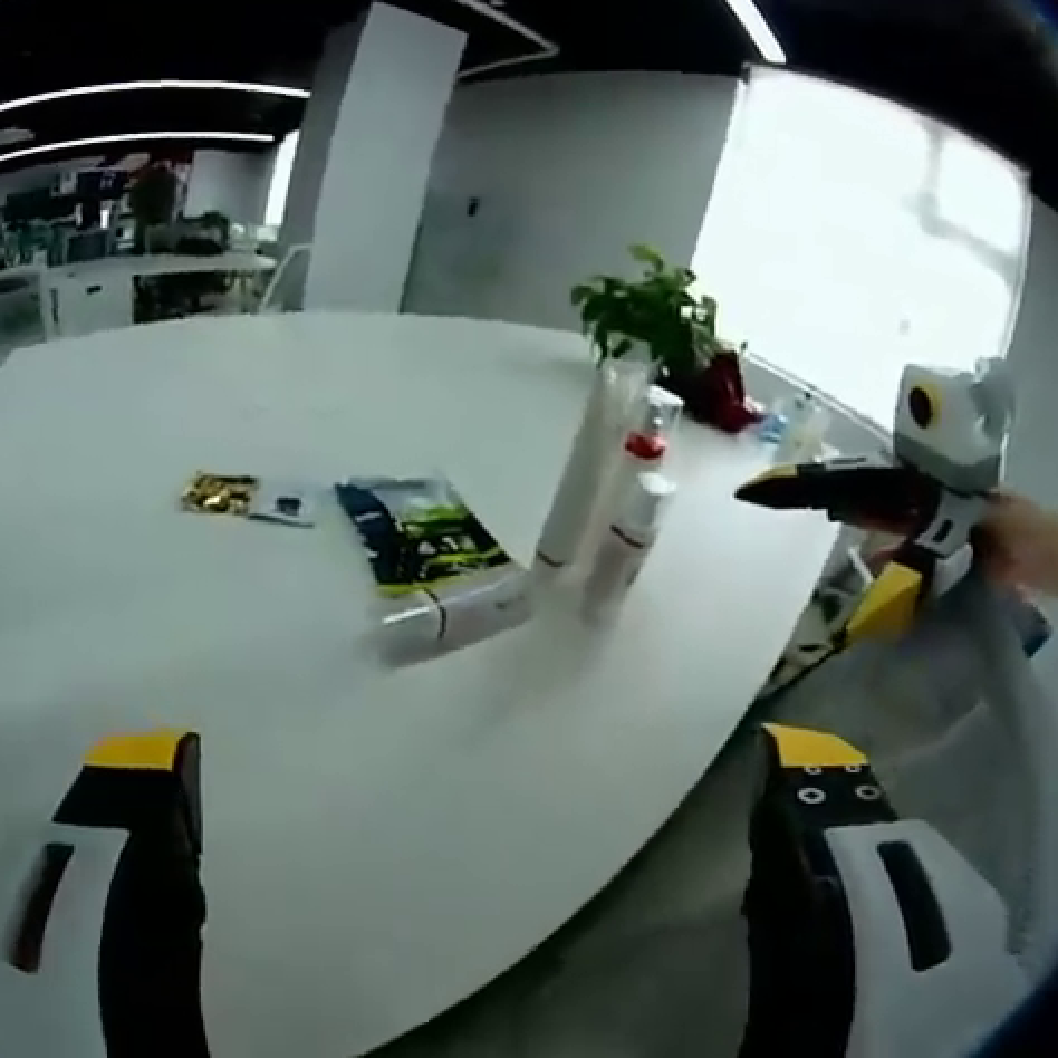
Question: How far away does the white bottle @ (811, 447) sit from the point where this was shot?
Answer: 41.5 inches

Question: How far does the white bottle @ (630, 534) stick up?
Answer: 4.8 inches

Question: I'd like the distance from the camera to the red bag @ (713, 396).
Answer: 40.3 inches

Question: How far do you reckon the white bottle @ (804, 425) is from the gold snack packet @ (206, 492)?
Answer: 62.3 inches

